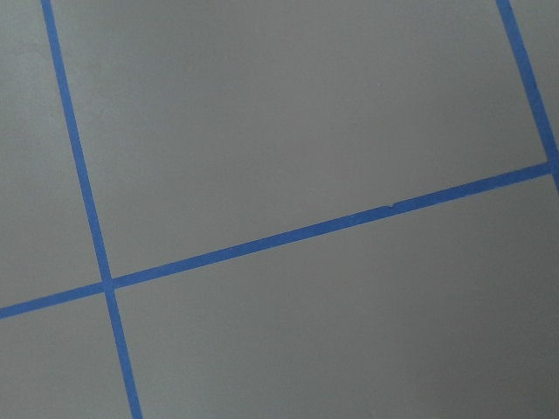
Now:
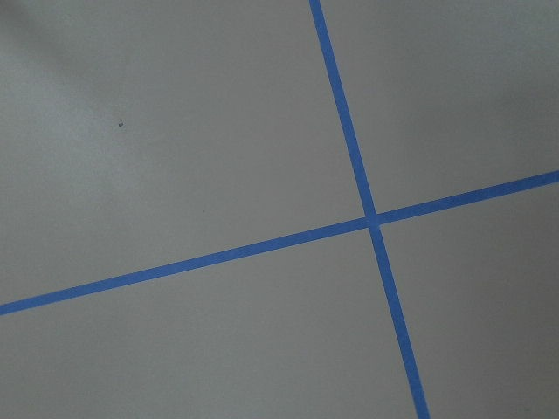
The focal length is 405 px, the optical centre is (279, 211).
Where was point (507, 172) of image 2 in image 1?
[228, 237]
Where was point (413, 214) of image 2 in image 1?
[144, 278]
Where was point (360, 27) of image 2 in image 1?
[97, 91]
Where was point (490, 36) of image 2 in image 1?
[216, 99]
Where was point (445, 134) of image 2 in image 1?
[173, 199]
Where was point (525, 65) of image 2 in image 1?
[247, 129]
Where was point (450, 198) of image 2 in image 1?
[177, 263]
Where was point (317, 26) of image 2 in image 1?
[59, 91]
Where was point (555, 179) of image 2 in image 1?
[273, 243]
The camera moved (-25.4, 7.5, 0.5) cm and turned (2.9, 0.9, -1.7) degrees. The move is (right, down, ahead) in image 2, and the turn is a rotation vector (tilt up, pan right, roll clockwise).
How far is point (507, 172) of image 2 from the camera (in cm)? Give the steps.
Same point in image 1: (228, 237)
Lens distortion: small
With the camera's turn undone = (228, 237) rotated by (-2.9, -0.9, 1.7) degrees = (220, 256)
Parallax in x = 220 - 507 = -287 px
Pixels from centre = 220 - 279 = -59 px
Depth = (focal length × move right - pixels from centre × move ahead) / parallax = (405 × (-25.4) - (-59) × 0.5) / (-287) = (-10287 - (-29.5)) / (-287) = -10257.5 / (-287) = 35.7 cm
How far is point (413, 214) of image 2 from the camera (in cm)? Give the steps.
Same point in image 1: (144, 278)
Lens distortion: small
With the camera's turn undone = (144, 278) rotated by (-2.9, -0.9, 1.7) degrees = (133, 295)
Parallax in x = 133 - 413 = -280 px
Pixels from centre = 133 - 279 = -146 px
Depth = (focal length × move right - pixels from centre × move ahead) / parallax = (405 × (-25.4) - (-146) × 0.5) / (-280) = (-10287 - (-73)) / (-280) = -10214 / (-280) = 36.5 cm
